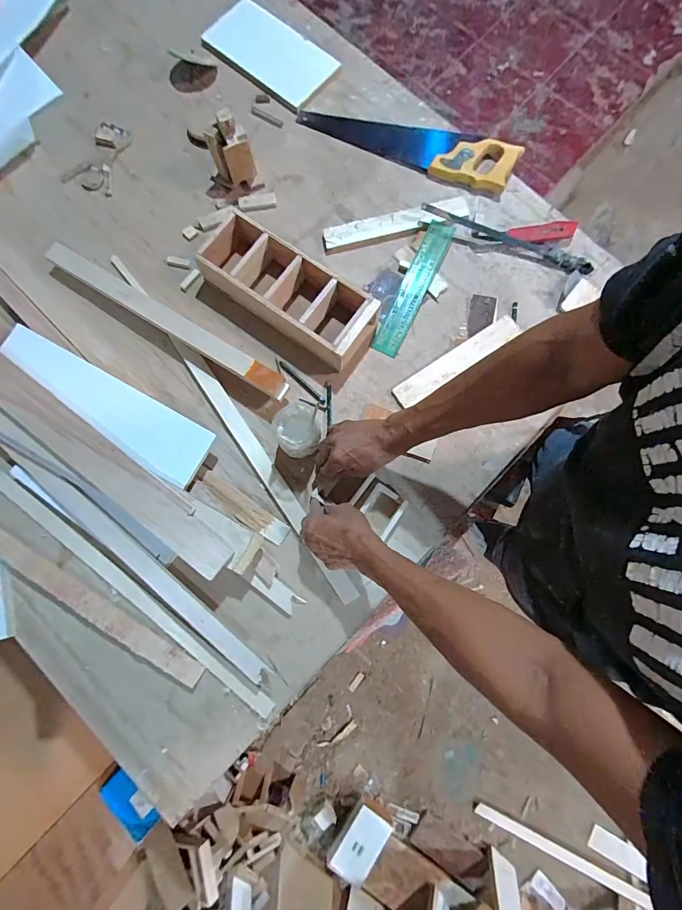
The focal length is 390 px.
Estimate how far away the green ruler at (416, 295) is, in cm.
66.8
